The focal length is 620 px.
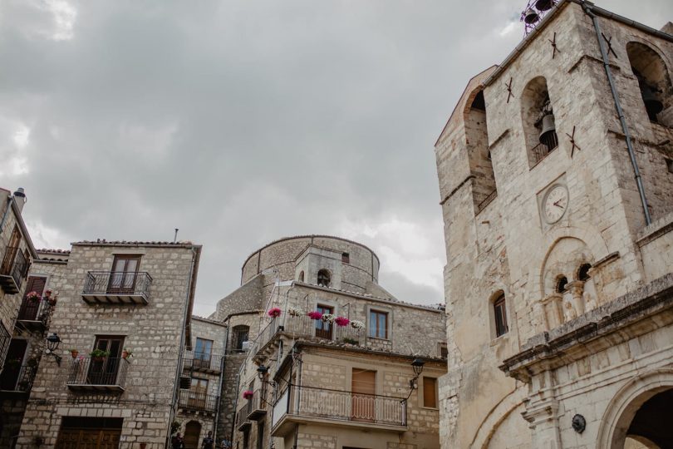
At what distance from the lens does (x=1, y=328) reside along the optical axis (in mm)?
19094

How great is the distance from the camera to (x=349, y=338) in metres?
23.6

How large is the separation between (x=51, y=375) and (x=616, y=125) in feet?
61.2

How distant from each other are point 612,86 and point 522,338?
617cm

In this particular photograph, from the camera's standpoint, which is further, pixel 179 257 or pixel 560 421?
pixel 179 257

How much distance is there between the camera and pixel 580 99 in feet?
47.1

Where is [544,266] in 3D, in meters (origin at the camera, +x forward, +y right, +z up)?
(14.27, 4.79, -0.97)

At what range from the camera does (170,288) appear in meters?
22.5

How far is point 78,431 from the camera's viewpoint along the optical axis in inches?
788

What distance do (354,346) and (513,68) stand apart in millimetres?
10365

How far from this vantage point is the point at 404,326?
84.6ft

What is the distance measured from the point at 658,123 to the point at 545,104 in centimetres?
287

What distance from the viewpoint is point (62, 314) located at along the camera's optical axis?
21906 mm

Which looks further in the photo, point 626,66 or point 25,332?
point 25,332

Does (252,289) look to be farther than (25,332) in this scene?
Yes

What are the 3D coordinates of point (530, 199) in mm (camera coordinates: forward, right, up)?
(15266, 4778, 604)

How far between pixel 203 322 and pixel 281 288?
41.5ft

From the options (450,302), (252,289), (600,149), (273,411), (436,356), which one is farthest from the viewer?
(252,289)

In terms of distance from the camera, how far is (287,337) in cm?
2319

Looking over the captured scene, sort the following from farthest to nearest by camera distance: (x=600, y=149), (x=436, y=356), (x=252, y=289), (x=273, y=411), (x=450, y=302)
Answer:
(x=252, y=289) > (x=436, y=356) > (x=273, y=411) > (x=450, y=302) > (x=600, y=149)

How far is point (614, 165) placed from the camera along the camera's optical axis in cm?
1286

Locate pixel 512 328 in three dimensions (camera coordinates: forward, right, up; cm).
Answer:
(1512, 429, -254)

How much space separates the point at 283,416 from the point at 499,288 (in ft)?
25.8
